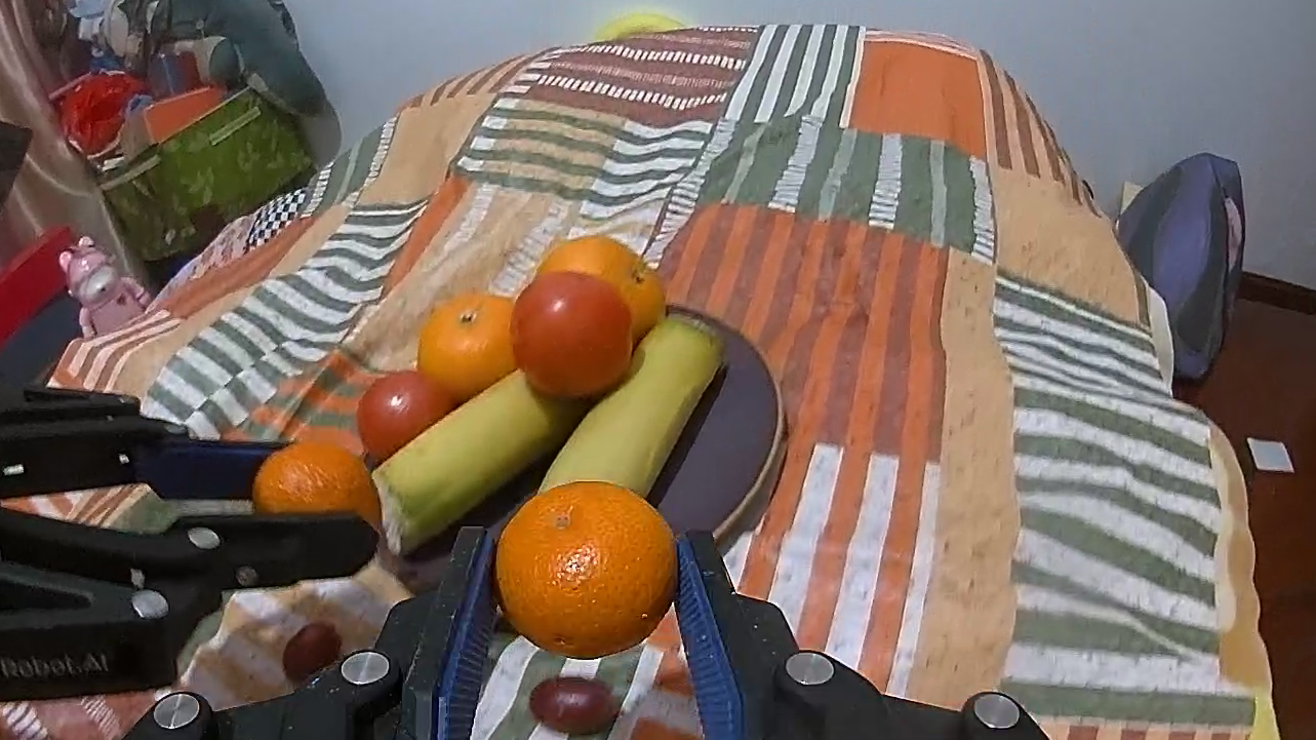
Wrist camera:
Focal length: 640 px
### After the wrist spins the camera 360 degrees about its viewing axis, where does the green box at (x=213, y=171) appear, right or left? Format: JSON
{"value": "left"}

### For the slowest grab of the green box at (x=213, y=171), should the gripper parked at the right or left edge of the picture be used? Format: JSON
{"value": "right"}

